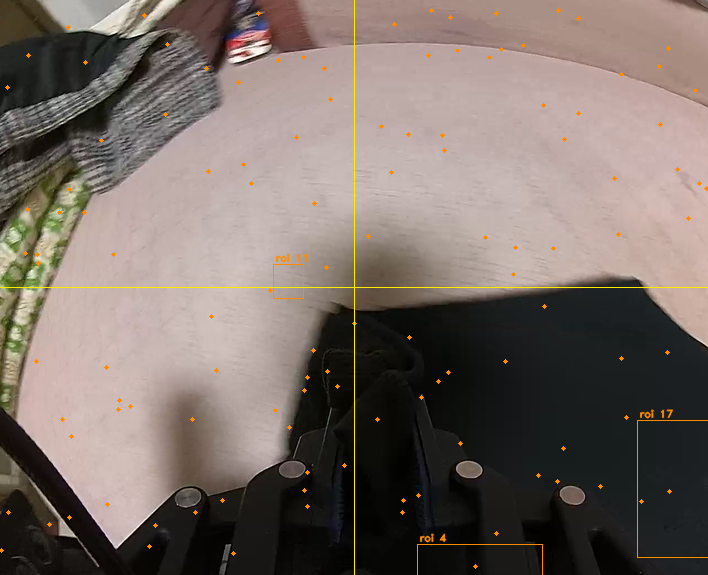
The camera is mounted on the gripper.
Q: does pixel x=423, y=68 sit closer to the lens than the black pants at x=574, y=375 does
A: nope
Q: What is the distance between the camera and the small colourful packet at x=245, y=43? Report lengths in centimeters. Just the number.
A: 39.9
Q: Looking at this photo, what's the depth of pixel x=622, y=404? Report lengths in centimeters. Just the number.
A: 13.7
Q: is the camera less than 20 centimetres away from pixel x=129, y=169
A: nope
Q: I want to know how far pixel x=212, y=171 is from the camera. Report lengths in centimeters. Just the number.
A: 32.2
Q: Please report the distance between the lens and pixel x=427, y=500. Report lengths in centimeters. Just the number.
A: 6.5
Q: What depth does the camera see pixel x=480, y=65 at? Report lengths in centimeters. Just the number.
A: 28.8
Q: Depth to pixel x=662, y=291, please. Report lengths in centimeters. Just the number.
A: 16.1
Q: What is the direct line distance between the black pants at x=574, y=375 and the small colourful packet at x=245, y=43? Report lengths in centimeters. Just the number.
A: 56.1
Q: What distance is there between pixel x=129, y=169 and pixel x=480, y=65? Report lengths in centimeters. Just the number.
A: 45.9
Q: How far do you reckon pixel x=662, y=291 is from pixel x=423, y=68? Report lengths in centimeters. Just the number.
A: 30.5
